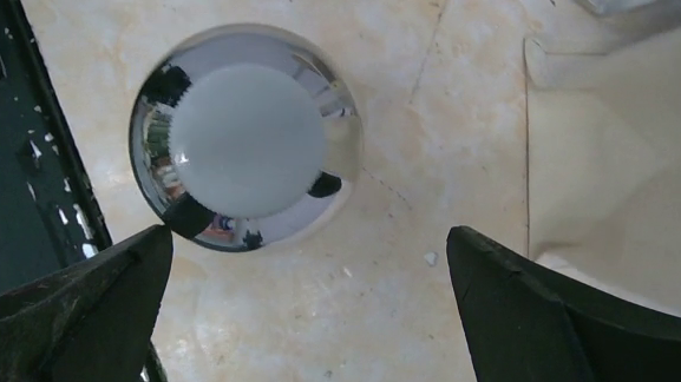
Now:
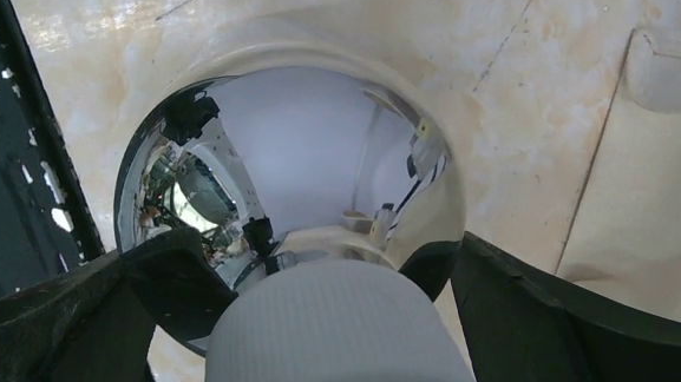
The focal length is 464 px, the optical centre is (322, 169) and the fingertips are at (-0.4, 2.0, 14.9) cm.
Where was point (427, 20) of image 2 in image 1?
[359, 55]
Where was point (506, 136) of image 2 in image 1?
[447, 136]
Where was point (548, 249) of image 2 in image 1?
[515, 232]
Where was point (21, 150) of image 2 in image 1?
[59, 197]
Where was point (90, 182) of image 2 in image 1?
[113, 216]
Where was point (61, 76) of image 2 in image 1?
[89, 135]
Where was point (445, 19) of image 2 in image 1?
[373, 52]
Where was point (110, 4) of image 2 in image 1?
[122, 76]
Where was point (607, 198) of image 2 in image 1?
[548, 176]
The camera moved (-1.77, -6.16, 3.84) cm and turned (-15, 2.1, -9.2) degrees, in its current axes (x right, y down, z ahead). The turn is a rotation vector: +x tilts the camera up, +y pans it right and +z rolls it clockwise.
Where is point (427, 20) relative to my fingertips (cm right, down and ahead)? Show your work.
Match in image 1: (359, 55)
Lens distortion: small
Corrected for the turn = (359, 55) rotated by (15, -2.1, 9.2) degrees = (375, -78)
Parallax in y = -78 − 20 = -98 px
Pixels from centre = -78 − 169 = -247 px
Depth = (focal length × move down − pixels from centre × move ahead) / parallax = (464 × (-6.16) − (-247) × 3.84) / (-98) = (-2858.24 − (-948.48)) / (-98) = -1909.76 / (-98) = 19.5 cm
Right of the camera = (x − centre x) × depth / focal length = (427 − 322) × 19.5 / 464 = 4.4 cm
Down from the camera = (y − centre y) × depth / focal length = (20 − 169) × 19.5 / 464 = -6.3 cm
From the fingertips = (right, down, depth) − fingertips = (4.4, -6.3, 19.5) − (-0.4, 2.0, 14.9) = (4.8, -8.3, 4.6) cm
Between the fingers? no
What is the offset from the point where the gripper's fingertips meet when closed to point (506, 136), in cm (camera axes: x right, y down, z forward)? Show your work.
Match in image 1: (447, 136)
Lens distortion: small
Corrected for the turn = (447, 136) rotated by (15, -2.1, 9.2) degrees = (448, 31)
Parallax in y = 31 − 136 = -105 px
Pixels from centre = 31 − 169 = -138 px
Depth = (focal length × move down − pixels from centre × move ahead) / parallax = (464 × (-6.16) − (-138) × 3.84) / (-105) = (-2858.24 − (-529.92)) / (-105) = -2328.32 / (-105) = 22.2 cm
Right of the camera = (x − centre x) × depth / focal length = (506 − 322) × 22.2 / 464 = 8.8 cm
Down from the camera = (y − centre y) × depth / focal length = (136 − 169) × 22.2 / 464 = -1.6 cm
From the fingertips = (right, down, depth) − fingertips = (8.8, -1.6, 22.2) − (-0.4, 2.0, 14.9) = (9.2, -3.6, 7.3) cm
Between the fingers? no
